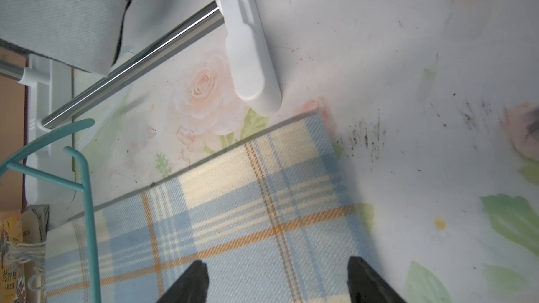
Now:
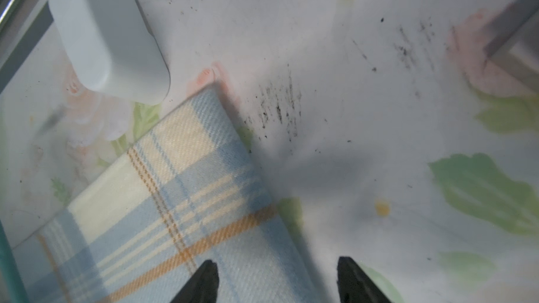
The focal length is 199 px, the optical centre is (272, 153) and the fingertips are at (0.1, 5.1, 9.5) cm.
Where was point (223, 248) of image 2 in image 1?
[311, 229]
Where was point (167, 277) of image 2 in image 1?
[256, 244]
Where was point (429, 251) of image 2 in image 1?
[474, 262]
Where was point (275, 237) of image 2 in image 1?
[356, 228]
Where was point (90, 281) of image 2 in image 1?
[182, 239]
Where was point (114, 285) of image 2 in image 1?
[205, 245]
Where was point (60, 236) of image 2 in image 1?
[163, 198]
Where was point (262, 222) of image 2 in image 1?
[348, 214]
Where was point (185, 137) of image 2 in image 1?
[296, 143]
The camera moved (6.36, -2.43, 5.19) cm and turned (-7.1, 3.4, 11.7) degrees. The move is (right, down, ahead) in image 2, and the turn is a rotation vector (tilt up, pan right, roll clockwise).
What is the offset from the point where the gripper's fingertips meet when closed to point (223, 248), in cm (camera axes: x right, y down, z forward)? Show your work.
Same point in image 1: (311, 229)
Lens distortion: small
Without the rotation = (311, 229) rotated by (7.1, -3.4, -11.7) degrees = (309, 194)
Shift in x = 309 - 223 = 86 px
Pixels from centre = 309 - 272 = 37 px
Depth = (focal length * move right - pixels from centre * move ahead) / shift = (199 * 6.36 - 37 * 5.19) / 86 = (1265.64 - 192.03) / 86 = 1073.61 / 86 = 12.5 cm
Right of the camera ≈ -3.1 cm
Down from the camera ≈ 5.6 cm
From the fingertips = (right, down, depth) - fingertips = (-3.1, 5.6, 12.5) - (0.1, 5.1, 9.5) = (-3.2, 0.5, 3.0) cm
Between the fingers? no
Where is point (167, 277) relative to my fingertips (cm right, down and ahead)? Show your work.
Same point in image 1: (256, 244)
Lens distortion: small
Without the rotation = (256, 244) rotated by (7.1, -3.4, -11.7) degrees = (261, 219)
Shift in x = 261 - 167 = 94 px
Pixels from centre = 261 - 272 = -11 px
Depth = (focal length * move right - pixels from centre * move ahead) / shift = (199 * 6.36 - (-11) * 5.19) / 94 = (1265.64 - (-57.09)) / 94 = 1322.73 / 94 = 14.1 cm
Right of the camera ≈ -7.5 cm
Down from the camera ≈ 8.2 cm
From the fingertips = (right, down, depth) - fingertips = (-7.5, 8.2, 14.1) - (0.1, 5.1, 9.5) = (-7.6, 3.1, 4.6) cm
Between the fingers? no
